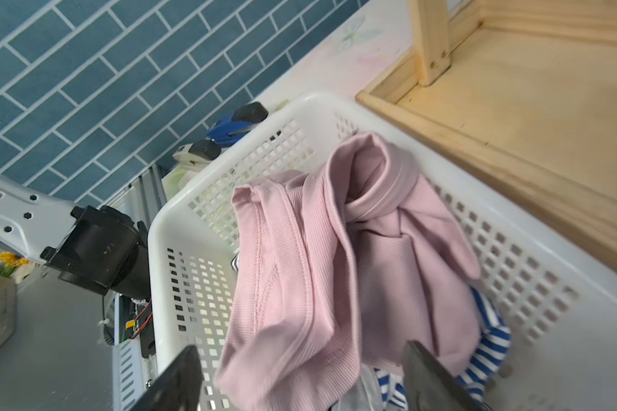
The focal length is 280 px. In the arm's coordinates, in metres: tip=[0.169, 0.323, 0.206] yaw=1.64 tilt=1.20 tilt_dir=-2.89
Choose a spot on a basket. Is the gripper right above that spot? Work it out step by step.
Basket: at (599, 371)
Going straight down, the gripper lands at: (390, 409)
Offset right in the picture ≈ 0.119 m
Offset up in the picture ≈ 0.009 m
Picture right, in the arm's axes = (cos(yaw), sin(yaw)) = (cos(1.64), sin(1.64)) = (-0.069, 0.998)
Picture up, in the arm's axes = (-sin(yaw), cos(yaw)) = (-0.998, -0.069)
Move = offset right · picture right + offset up · picture up = 0.119 · (-0.069, 0.998) + 0.009 · (-0.998, -0.069) = (-0.017, 0.118) m
New position = tip + move = (0.169, 0.323) + (-0.017, 0.118) = (0.152, 0.441) m
Distance to move = √((-0.017)² + 0.118²) = 0.119 m
Lined up (within 0.02 m)? 0.119 ≥ 0.02, so no
